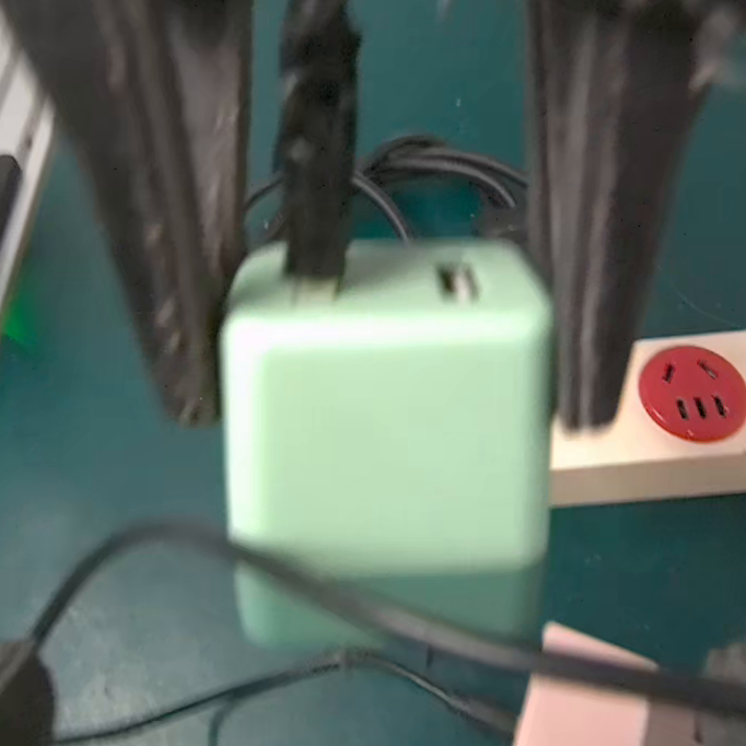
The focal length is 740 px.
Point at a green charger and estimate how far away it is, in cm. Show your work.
Pixel: (385, 372)
Edge pixels: (224, 432), (549, 438)
Apparent size = √((549 − 224)² + (438 − 432)²) = 325 px
Actual size ≈ 3.6 cm
Distance from the camera = focal length × actual size ÷ apparent size = 740 × 3.6 ÷ 325 = 8.2 cm
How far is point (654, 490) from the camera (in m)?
0.27
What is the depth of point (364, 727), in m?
0.24
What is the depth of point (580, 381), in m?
0.08
